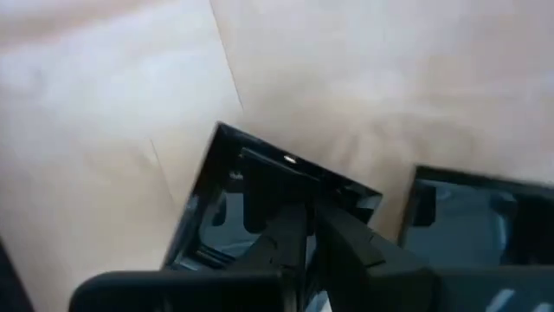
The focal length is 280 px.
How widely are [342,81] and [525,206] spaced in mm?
90

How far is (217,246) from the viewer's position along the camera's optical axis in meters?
0.116

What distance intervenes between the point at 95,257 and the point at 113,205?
27 millimetres

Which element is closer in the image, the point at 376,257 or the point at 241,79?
the point at 376,257

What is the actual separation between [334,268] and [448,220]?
66 mm

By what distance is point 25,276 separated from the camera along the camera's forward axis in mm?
129

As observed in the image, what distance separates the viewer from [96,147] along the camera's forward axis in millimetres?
118

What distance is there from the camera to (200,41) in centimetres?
10.9

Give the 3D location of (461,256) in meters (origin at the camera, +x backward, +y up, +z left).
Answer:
(-0.116, -0.041, -0.076)

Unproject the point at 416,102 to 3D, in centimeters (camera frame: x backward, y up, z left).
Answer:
(-11.0, 2.2, -5.4)

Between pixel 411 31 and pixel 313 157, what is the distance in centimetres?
6.1

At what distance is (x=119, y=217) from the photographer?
123 millimetres

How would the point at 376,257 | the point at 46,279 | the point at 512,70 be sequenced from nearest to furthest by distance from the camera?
the point at 376,257
the point at 512,70
the point at 46,279

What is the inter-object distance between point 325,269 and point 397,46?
8.6 centimetres

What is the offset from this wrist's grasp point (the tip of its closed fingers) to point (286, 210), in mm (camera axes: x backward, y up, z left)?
(15, 2, 8)

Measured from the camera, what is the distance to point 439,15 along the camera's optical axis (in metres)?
0.104

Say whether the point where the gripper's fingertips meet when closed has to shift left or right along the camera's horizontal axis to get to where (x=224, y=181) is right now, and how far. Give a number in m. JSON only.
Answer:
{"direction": "left", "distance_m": 0.032}

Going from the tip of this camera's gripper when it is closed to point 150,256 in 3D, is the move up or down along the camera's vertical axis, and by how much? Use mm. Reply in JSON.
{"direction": "down", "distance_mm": 25}

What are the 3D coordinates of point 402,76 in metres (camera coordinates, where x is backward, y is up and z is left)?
(-0.108, 0.032, -0.048)

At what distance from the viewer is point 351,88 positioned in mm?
110

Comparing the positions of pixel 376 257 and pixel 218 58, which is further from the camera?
pixel 218 58

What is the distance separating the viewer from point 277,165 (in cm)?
11.2

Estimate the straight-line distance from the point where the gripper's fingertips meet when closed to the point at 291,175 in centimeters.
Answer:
1.4

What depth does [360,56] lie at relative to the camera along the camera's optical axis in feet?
0.354

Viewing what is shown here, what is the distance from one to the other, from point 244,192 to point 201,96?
0.139 ft

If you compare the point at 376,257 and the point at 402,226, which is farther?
the point at 402,226

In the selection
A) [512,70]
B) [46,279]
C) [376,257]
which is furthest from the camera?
[46,279]
